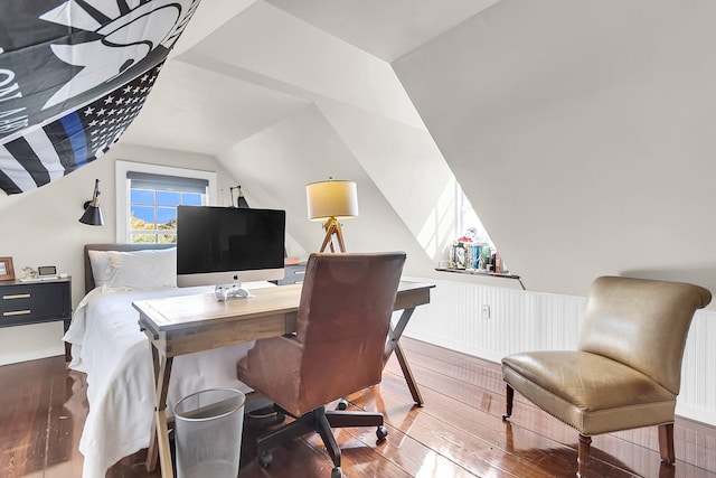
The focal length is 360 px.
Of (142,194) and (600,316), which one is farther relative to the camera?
(142,194)

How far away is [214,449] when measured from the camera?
5.02 ft

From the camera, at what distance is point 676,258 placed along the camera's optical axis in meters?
2.03

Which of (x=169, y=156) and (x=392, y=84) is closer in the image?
(x=392, y=84)

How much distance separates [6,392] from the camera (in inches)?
101

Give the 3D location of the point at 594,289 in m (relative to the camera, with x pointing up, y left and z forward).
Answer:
(-0.31, -1.46, 2.22)

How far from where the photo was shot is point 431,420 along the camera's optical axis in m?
2.15

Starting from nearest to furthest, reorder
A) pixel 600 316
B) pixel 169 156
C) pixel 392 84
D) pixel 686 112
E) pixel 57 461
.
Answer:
1. pixel 686 112
2. pixel 57 461
3. pixel 600 316
4. pixel 392 84
5. pixel 169 156

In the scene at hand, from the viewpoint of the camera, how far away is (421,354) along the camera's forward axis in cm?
336

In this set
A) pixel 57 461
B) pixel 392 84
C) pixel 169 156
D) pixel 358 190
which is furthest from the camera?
pixel 169 156

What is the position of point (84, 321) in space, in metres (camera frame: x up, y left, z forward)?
(-0.69, 2.27, 3.00)

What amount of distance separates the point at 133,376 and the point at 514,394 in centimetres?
217

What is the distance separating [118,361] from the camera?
1638 mm

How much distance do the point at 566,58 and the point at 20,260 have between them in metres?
4.38

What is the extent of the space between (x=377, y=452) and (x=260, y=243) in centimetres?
130

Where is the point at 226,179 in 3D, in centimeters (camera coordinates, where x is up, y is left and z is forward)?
(75, 166, 456)

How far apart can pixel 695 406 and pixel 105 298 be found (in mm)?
4107

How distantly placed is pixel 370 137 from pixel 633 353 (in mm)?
2259

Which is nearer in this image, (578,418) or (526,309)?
(578,418)

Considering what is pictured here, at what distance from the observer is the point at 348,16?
164 centimetres

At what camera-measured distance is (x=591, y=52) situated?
149cm

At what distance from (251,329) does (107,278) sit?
8.27 ft

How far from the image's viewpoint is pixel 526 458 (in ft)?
5.84
